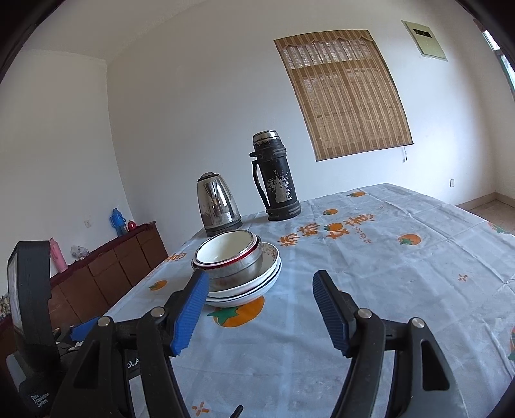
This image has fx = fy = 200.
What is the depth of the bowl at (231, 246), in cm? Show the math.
Real size: about 11.6 cm
Opposite edges: (193, 261), (256, 235)
Size in pixels = sqrt((256 - 193)^2 + (261 - 235)^2) = 68 px
Distance = focal length * real size / size in pixels = 200 * 11.6 / 68 = 34.1 cm
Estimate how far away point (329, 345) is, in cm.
18.7
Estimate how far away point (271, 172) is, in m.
0.693
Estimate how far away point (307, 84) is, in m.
1.667
